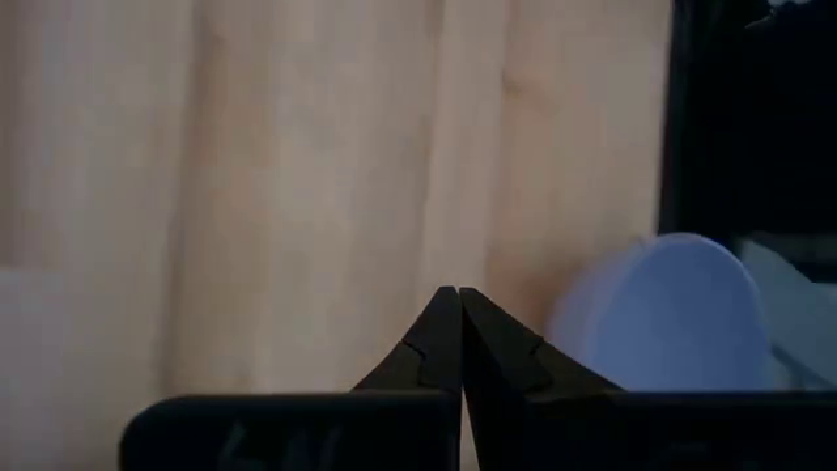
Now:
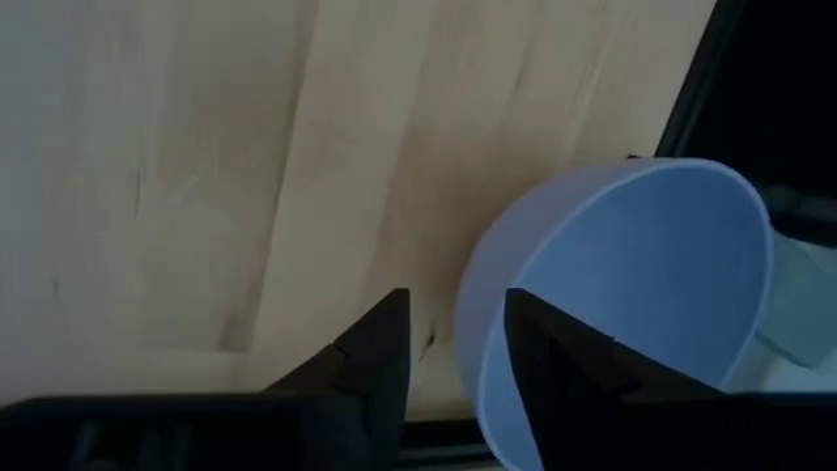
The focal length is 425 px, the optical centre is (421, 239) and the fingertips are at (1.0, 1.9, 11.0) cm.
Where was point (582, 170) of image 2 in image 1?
[606, 255]
